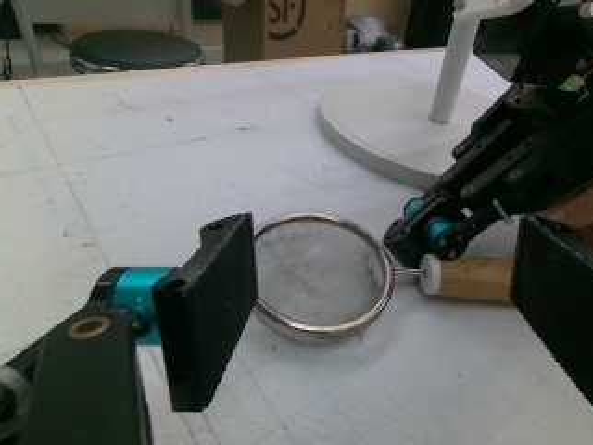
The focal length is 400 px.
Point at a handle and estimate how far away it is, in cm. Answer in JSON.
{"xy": [469, 277], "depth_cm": 18.9}
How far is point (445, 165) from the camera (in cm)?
28.6
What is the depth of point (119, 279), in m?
0.08
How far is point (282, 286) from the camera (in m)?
0.19
